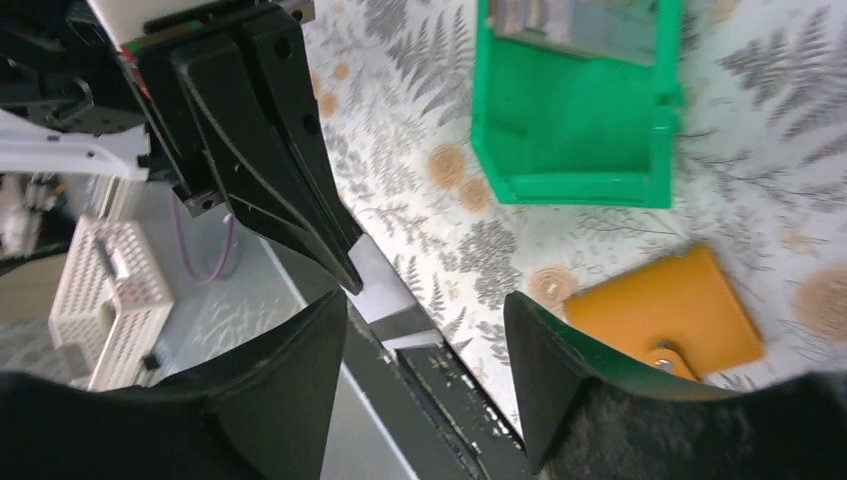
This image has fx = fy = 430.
Question: If you had to nudge the wallet at x=665, y=314 into the gripper's reach, which direction, left or right, in the camera frame would you nudge it?
Answer: left

Question: Pulling the wallet at x=665, y=314 toward the side edge of the photo it's closest to: left or right?
Answer: right

